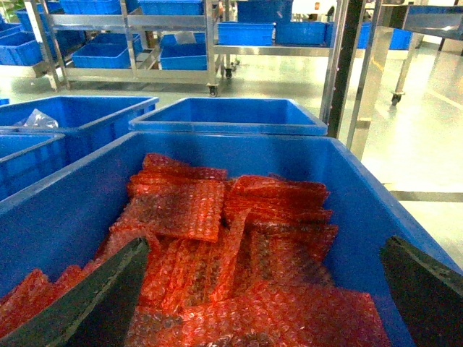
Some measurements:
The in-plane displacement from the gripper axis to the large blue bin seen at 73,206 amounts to 19.2cm left and 11.5cm down.
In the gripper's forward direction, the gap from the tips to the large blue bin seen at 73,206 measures 18.0cm.
